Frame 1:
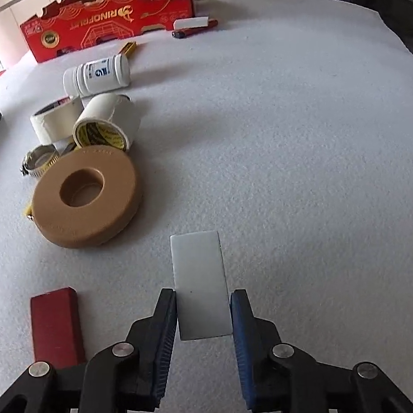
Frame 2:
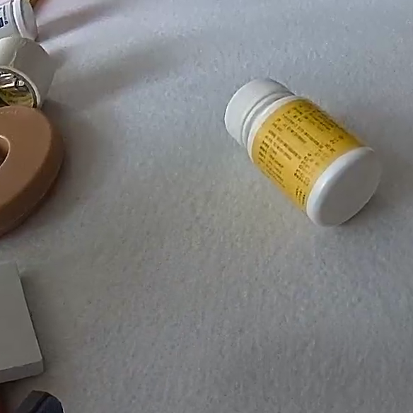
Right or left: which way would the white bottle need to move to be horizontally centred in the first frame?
Right.

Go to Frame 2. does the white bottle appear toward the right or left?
Right.

